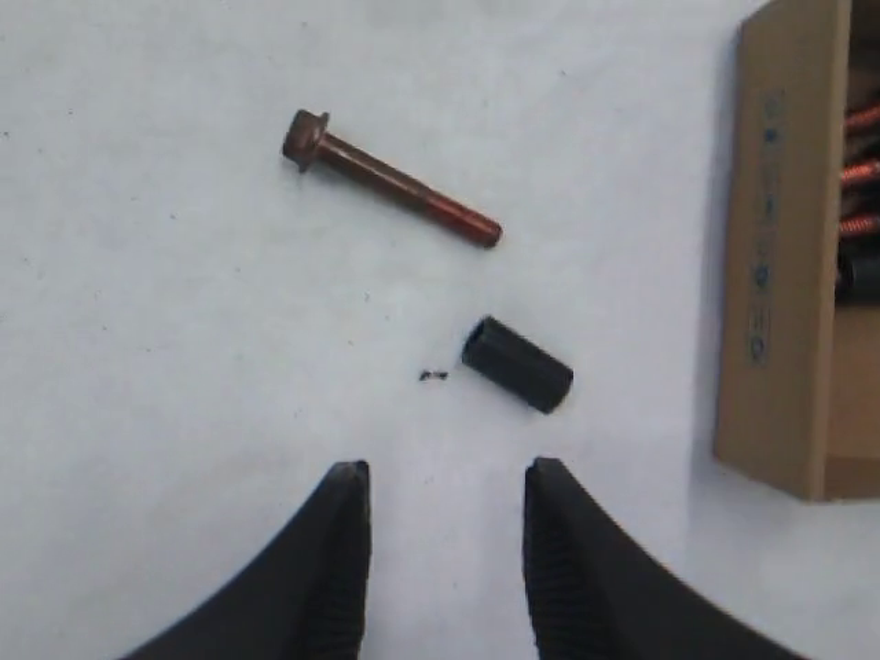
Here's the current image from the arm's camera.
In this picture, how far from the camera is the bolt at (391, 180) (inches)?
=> Estimated at 8.4 in.
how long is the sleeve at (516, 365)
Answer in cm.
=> Roughly 3.7 cm at its longest.
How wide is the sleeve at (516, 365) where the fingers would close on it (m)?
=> Around 0.018 m across.
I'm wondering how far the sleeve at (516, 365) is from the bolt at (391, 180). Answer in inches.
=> Somewhere around 2.8 in.
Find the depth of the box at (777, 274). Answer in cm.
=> About 20.7 cm from the camera.
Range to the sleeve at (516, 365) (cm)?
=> About 21.7 cm from the camera.
